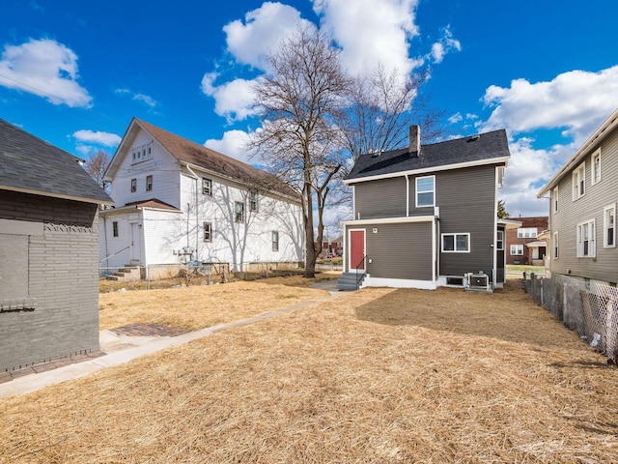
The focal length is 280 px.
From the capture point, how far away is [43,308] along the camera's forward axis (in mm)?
4605

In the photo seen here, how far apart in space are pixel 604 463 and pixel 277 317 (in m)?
6.50

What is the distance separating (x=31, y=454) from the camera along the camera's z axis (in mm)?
2566

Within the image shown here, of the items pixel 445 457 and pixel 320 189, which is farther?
pixel 320 189

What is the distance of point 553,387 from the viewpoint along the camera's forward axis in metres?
3.71

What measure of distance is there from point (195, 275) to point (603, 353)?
17324 mm

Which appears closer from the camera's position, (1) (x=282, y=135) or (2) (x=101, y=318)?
(2) (x=101, y=318)

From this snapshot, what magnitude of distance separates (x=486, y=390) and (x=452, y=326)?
11.1 feet

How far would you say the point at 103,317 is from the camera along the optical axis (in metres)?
7.76

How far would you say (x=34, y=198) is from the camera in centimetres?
455

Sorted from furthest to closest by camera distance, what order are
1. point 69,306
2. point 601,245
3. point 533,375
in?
point 601,245
point 69,306
point 533,375

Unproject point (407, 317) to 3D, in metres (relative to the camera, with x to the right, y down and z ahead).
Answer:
(2.67, 2.33, 7.75)

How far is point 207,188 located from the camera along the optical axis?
19641mm

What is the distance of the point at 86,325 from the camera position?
200 inches

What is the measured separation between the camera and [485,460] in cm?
245

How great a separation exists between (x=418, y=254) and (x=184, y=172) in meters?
14.7

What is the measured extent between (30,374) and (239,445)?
12.7 feet

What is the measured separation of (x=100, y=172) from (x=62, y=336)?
35630 millimetres

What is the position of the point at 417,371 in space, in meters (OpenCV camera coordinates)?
(1.62, 2.08, 4.25)

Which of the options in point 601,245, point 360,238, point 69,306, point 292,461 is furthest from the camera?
point 360,238

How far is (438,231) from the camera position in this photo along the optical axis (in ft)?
46.4

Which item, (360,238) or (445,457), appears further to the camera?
(360,238)

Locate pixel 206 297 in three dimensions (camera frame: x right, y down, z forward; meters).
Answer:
(-4.02, 2.55, 11.11)
